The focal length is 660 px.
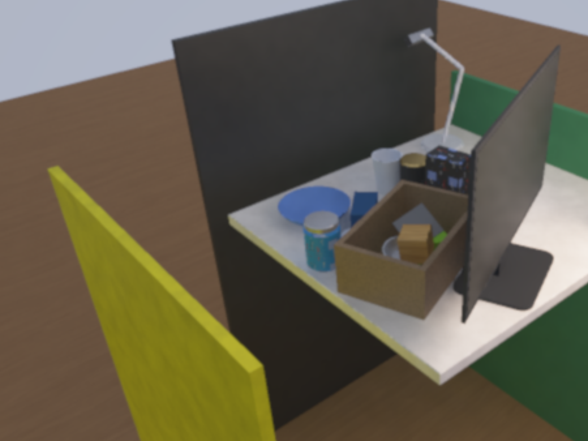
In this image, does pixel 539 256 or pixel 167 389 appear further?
pixel 539 256

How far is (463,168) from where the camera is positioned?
148.2 cm

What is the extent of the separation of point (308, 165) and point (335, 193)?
0.810 feet

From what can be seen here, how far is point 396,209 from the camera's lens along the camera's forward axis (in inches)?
58.94

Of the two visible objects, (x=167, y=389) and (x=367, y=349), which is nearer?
(x=167, y=389)

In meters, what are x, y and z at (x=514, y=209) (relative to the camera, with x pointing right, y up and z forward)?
(0.442, 0.023, 1.287)

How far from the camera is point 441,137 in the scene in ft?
6.31

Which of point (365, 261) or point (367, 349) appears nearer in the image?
point (365, 261)

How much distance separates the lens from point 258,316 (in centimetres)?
201.6

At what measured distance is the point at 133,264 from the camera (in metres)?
1.12

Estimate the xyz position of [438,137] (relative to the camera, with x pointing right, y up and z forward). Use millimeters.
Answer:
(426, 246, 1924)

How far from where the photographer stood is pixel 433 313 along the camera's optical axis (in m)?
1.28

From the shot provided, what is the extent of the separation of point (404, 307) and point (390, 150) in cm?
54.7

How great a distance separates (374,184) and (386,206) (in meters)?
0.31

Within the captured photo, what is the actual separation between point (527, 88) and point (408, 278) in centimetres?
41.3

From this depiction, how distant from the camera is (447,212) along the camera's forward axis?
1.46 meters

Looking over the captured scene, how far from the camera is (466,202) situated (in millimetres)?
1423
